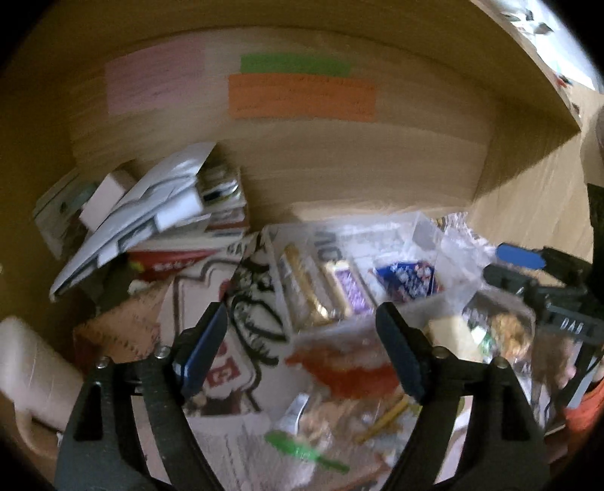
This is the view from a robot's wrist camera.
Quick one: depth of pixel <371, 308>? Give it in centimetres. Answer: 25.1 cm
Camera distance of pixel <107, 229>? Give it in centimetres. Answer: 15.5 cm
Pixel <252, 243> to pixel <107, 229>, how far? Give it in centimetres. Answer: 15.9 cm
Is pixel <116, 242> farther from the camera than pixel <252, 243>, or is it the other way around? Answer: Pixel <252, 243>
Which is the far one, pixel <114, 179> or pixel <370, 91>? Answer: Pixel <370, 91>
pixel <350, 108> further than 50 cm from cam Answer: No
